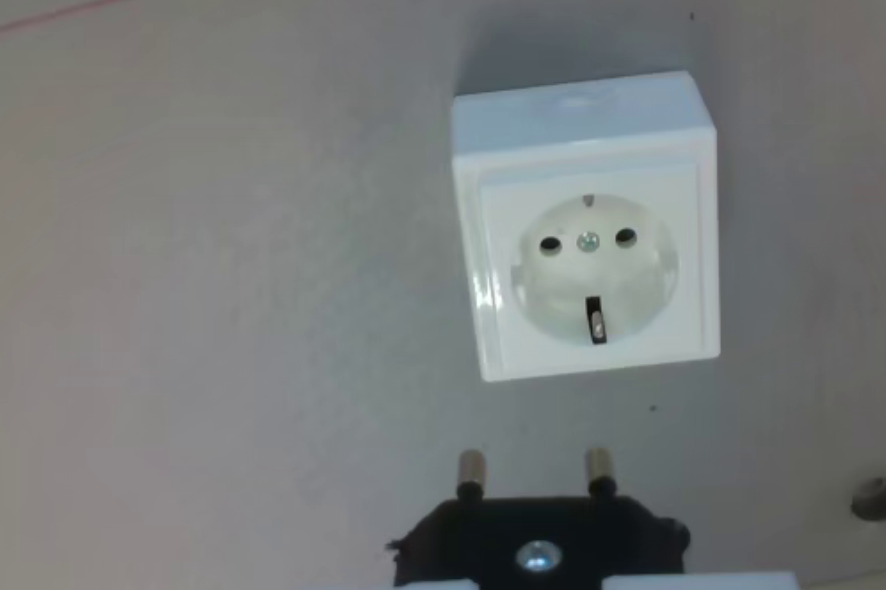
1. If a hook dragged the white socket horizontally until it lined up with the picture's centre, would it move left or right?
left
2. In an upside-down mirrored copy of this picture, flipped only top to bottom, which half holds the part of the grey metal plate seen at (212, 384): right or left?
left
